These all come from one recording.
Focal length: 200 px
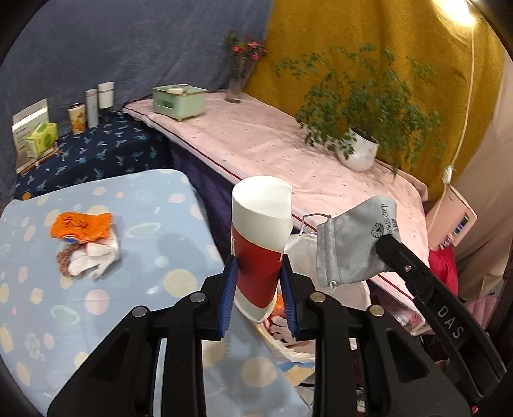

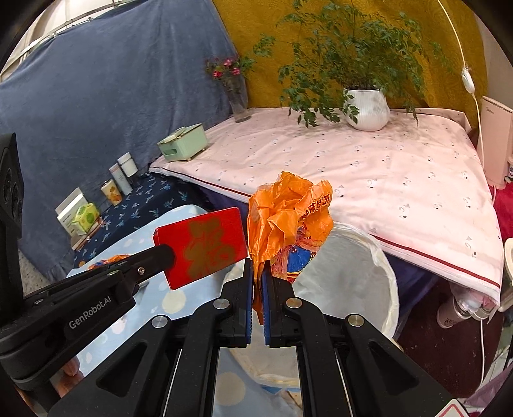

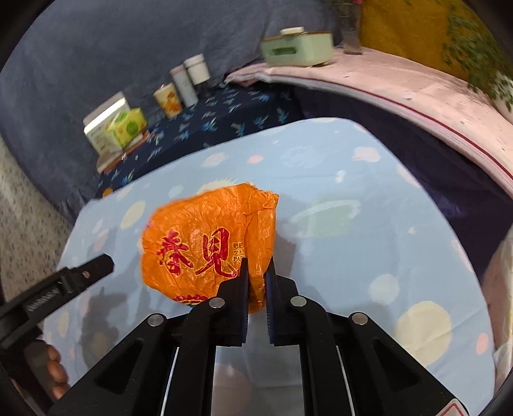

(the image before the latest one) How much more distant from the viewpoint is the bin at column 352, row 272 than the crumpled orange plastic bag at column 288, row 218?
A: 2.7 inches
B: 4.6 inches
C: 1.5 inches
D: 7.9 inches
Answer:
D
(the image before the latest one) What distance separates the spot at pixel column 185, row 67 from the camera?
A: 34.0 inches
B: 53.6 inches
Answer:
A
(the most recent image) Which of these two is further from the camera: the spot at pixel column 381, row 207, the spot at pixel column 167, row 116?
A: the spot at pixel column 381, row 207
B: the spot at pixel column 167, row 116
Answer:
B
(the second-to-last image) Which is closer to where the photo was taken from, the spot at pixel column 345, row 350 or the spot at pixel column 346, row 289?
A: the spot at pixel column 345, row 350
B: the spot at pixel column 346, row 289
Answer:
A
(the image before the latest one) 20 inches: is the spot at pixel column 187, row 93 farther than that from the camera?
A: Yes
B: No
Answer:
A
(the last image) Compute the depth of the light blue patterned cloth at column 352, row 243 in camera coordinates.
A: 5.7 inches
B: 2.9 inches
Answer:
A
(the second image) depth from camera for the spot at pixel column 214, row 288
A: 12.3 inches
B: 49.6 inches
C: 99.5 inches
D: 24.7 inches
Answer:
A
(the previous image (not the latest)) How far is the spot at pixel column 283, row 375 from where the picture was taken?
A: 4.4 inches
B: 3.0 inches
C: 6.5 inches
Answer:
C
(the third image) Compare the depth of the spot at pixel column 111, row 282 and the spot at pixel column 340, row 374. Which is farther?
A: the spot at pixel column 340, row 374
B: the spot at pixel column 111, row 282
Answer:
B
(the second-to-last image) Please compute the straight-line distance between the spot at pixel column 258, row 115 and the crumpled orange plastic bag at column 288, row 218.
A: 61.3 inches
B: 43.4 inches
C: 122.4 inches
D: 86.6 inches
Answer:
B
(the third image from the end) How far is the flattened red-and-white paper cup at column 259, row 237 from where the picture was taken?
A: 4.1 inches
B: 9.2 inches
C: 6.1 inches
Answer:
A
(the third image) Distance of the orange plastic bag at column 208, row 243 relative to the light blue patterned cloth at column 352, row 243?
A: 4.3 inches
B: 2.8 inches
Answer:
A
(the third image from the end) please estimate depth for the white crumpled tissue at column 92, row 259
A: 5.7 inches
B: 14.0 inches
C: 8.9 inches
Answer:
C
